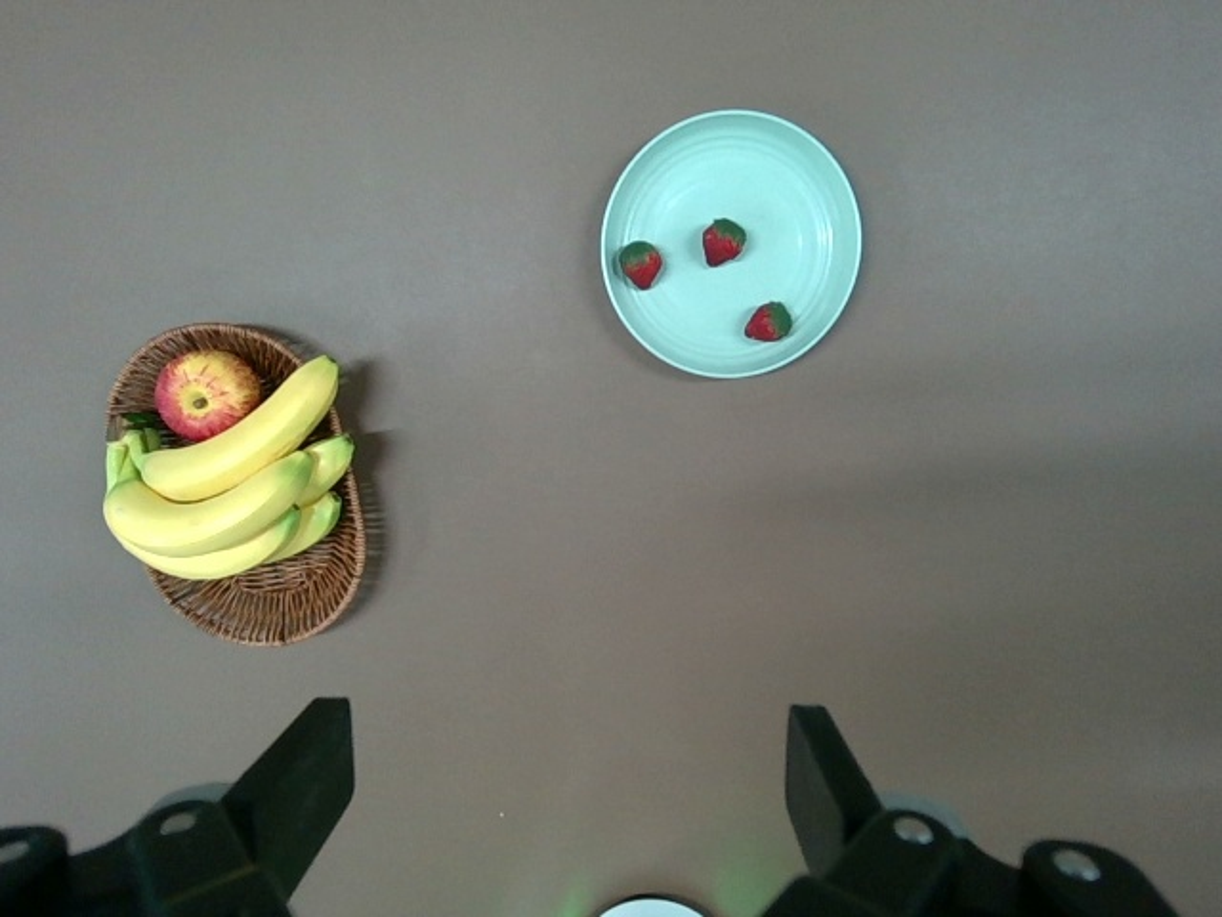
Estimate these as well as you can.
**The plate at <749, 167> — how wide is it in reality?**
0.20 m

**The plate at <749, 167> is how far from the camera?**
0.57 m

